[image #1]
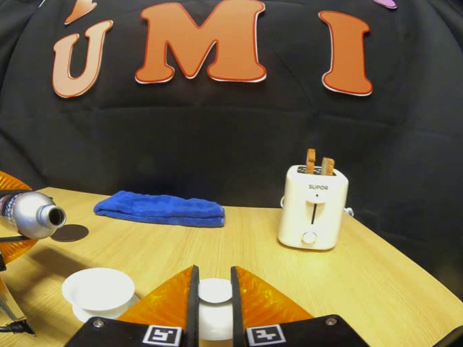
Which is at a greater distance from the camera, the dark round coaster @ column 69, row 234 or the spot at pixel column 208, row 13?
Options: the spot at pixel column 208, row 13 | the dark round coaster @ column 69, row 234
the spot at pixel column 208, row 13
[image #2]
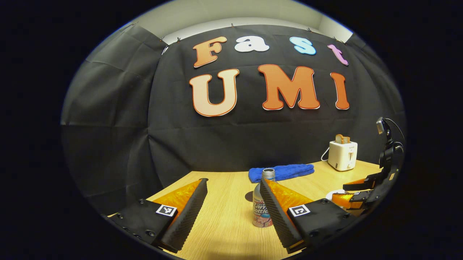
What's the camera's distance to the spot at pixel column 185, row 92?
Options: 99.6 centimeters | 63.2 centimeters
63.2 centimeters
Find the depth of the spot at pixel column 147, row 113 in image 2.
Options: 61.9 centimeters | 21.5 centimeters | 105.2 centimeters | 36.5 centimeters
61.9 centimeters
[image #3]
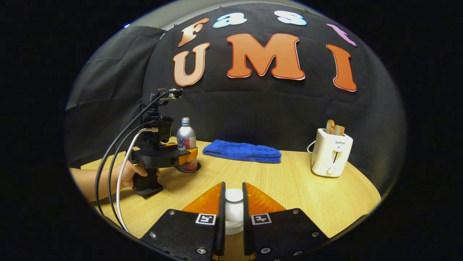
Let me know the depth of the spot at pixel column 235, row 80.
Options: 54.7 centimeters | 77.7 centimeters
54.7 centimeters
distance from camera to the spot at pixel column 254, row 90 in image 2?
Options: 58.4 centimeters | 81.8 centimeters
58.4 centimeters
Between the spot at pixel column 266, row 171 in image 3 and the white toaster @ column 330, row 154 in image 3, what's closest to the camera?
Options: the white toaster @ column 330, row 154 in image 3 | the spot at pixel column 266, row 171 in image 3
the white toaster @ column 330, row 154 in image 3
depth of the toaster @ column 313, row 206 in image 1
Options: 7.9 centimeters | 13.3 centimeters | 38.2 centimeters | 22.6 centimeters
38.2 centimeters
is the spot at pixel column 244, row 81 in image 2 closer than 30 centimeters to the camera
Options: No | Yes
No
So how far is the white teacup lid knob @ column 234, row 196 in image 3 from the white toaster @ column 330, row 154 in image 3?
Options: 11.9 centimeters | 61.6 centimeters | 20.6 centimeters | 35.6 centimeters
35.6 centimeters
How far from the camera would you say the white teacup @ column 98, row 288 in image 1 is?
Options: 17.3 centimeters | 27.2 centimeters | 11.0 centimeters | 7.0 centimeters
17.3 centimeters
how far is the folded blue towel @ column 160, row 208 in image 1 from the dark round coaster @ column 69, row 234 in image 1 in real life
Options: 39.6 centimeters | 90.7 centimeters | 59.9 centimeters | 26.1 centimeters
26.1 centimeters
